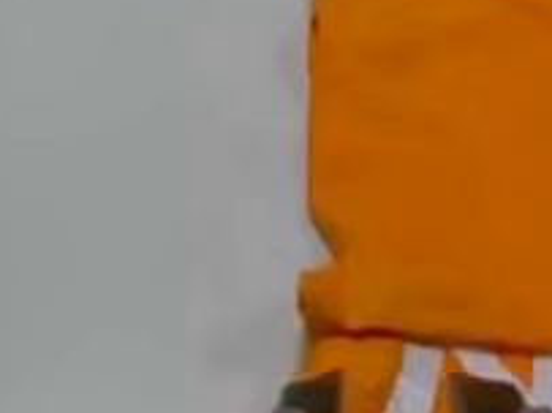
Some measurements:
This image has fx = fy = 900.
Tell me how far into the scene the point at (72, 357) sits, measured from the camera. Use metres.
0.295
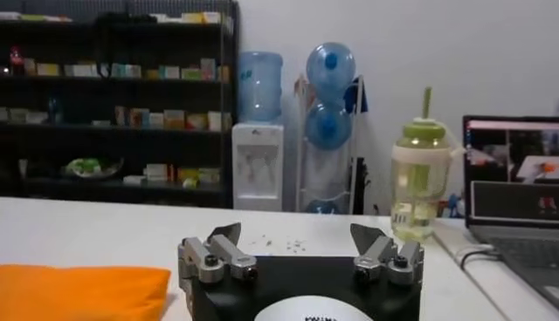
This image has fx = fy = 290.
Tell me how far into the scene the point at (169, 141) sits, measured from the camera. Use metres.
2.064
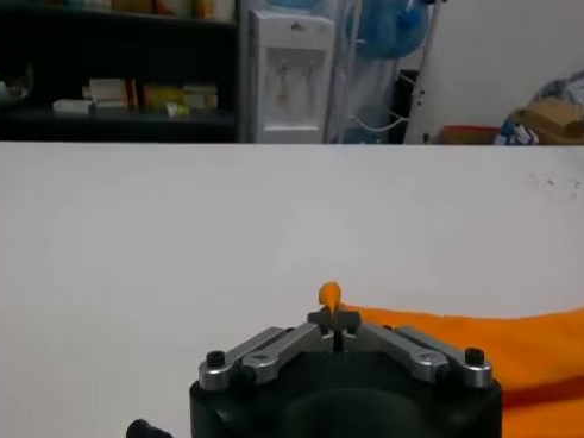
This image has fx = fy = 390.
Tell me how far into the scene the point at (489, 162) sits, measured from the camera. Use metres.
0.666
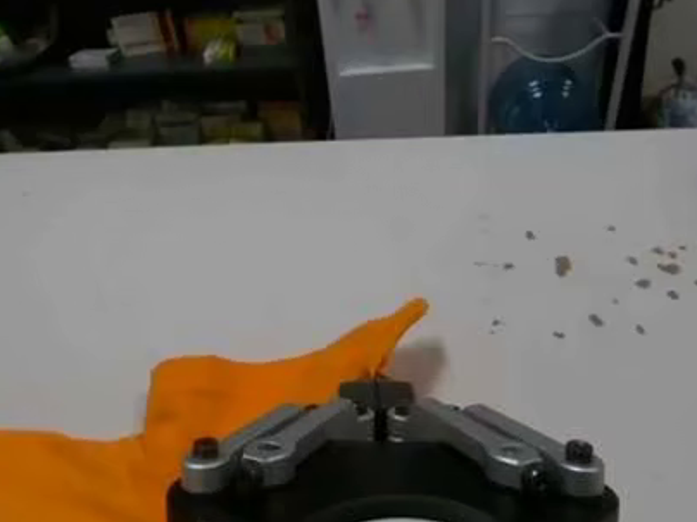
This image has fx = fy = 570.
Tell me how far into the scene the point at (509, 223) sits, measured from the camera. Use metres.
0.352
